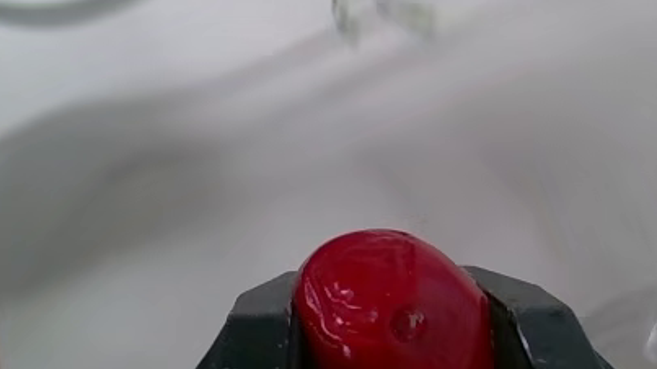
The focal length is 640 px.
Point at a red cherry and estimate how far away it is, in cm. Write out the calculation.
Position in the image: (395, 320)
Opposite edges: (312, 357), (489, 341)
Size in the image = √((489 - 312)² + (357 - 341)²) = 178 px
Actual size ≈ 2.1 cm
Distance = focal length × actual size / size in the image = 640 × 2.1 / 178 = 7.6 cm
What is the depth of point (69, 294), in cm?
25.1
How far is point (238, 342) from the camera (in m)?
0.071
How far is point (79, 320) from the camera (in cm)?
24.4
